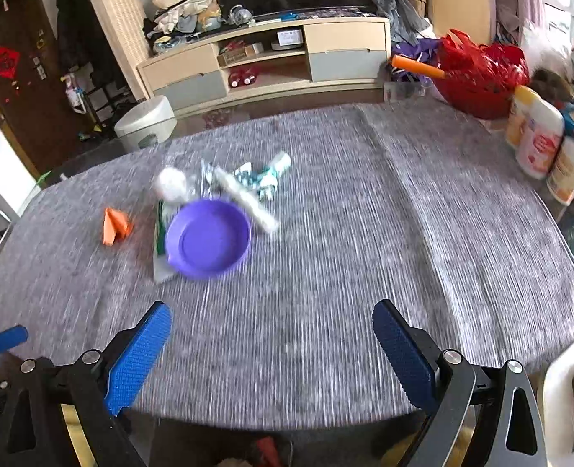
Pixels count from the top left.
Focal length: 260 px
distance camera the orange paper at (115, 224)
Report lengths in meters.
Roughly 0.241 m.
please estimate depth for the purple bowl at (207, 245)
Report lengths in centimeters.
Roughly 22.5 cm.
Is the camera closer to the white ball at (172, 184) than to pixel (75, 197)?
Yes.
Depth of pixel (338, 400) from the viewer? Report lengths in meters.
Roughly 0.139 m.
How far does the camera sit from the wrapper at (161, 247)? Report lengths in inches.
Roughly 8.9 in.
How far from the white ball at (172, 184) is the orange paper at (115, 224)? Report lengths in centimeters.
Roughly 8.5 cm.
